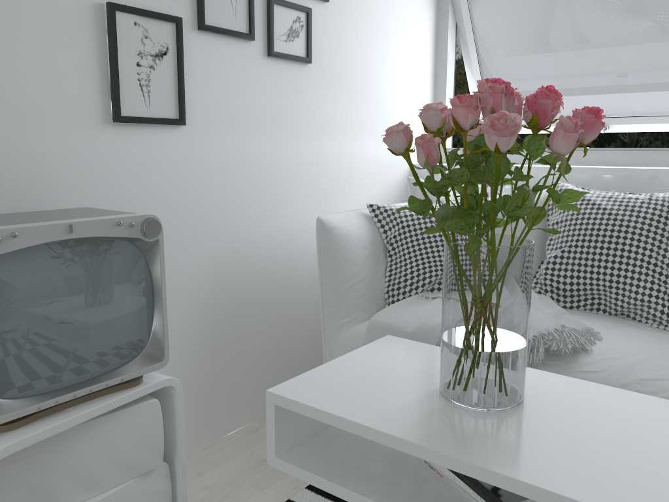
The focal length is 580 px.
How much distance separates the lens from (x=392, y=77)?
2.61 meters

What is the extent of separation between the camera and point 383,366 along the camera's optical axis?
128 cm

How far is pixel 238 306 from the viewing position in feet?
6.58

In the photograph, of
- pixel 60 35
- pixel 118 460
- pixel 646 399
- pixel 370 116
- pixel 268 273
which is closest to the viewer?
pixel 646 399

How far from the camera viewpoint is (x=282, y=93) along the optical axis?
206cm

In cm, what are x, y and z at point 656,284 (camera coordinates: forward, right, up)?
(176, 97, -10)

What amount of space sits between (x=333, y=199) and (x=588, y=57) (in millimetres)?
1392

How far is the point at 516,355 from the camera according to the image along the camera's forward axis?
1.05 meters

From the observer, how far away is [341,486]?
3.49 feet

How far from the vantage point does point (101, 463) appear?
122 centimetres

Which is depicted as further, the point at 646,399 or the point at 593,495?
the point at 646,399

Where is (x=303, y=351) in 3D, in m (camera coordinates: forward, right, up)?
(2.31, -0.12, -0.40)

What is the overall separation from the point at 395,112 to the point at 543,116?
5.55ft

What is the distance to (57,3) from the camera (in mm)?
1416

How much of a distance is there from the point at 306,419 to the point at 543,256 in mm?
1274

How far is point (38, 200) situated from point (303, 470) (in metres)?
0.92

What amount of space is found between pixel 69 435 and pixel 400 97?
2.04 m

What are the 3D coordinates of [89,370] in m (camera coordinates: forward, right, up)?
(1.18, -0.50, -0.24)

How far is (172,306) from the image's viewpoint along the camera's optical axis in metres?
1.78

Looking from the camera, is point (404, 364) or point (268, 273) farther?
point (268, 273)

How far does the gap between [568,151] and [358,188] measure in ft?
5.28

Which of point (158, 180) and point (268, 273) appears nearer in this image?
point (158, 180)

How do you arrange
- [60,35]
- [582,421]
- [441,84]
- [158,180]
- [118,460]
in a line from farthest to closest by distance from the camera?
[441,84], [158,180], [60,35], [118,460], [582,421]
